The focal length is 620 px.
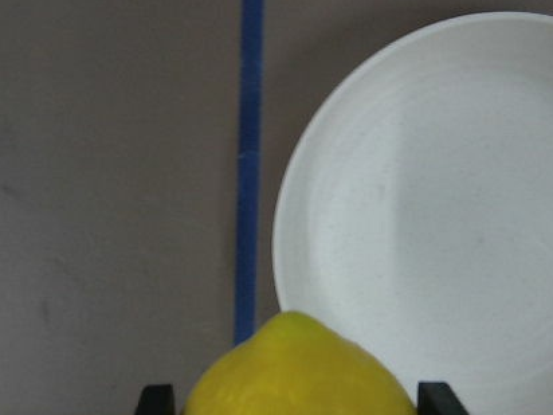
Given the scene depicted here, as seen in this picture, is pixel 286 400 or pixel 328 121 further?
pixel 328 121

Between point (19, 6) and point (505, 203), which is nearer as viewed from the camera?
point (19, 6)

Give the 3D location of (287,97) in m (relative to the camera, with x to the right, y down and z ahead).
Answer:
(0.005, -0.051, 0.286)

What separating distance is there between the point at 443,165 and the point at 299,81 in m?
0.077

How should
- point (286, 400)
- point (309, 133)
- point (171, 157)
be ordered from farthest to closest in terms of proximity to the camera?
point (171, 157) > point (309, 133) > point (286, 400)

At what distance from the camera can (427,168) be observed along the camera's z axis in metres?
0.293

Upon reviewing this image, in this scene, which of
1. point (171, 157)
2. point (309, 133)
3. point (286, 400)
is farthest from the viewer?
point (171, 157)

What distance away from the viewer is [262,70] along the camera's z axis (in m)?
0.283

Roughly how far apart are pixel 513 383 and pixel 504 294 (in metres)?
0.044

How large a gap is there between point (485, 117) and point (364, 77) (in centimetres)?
6.7

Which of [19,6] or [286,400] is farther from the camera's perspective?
[19,6]

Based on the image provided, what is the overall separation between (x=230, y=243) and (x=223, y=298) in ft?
0.088

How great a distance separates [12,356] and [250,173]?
0.465ft

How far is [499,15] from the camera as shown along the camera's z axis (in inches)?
10.39

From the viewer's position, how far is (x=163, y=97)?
280 mm

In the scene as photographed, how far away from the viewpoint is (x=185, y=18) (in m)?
0.276

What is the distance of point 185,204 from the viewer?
0.948ft

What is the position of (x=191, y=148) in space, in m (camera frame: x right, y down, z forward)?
(-0.039, -0.027, 0.285)

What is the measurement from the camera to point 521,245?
303 mm

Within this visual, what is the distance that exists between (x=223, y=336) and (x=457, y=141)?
0.143 m

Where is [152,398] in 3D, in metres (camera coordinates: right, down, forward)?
(-0.029, 0.045, 0.147)

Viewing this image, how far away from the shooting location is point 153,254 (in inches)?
11.46

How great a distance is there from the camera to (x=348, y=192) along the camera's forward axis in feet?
0.953
